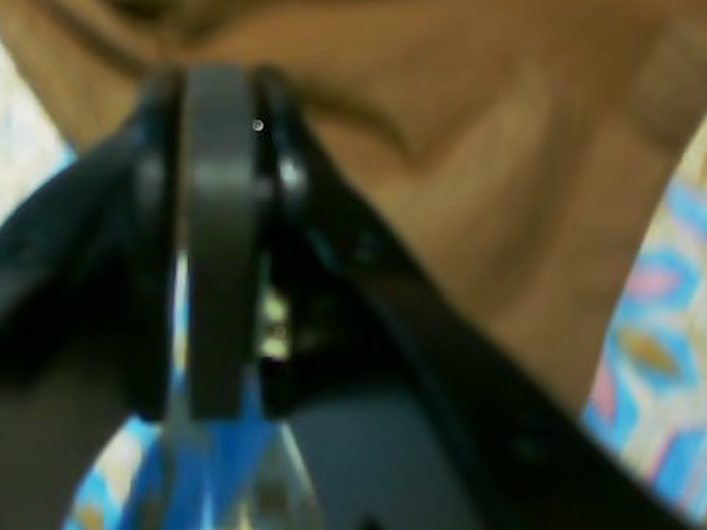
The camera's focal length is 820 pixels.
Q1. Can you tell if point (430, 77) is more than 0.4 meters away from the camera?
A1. nope

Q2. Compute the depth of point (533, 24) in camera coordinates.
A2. 23.4 centimeters

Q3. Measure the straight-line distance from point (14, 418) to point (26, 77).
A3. 17.6 centimeters

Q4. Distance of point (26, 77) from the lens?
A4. 22.2 centimeters

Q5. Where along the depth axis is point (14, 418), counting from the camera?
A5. 7.2 centimeters

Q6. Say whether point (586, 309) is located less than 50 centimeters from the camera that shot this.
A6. yep

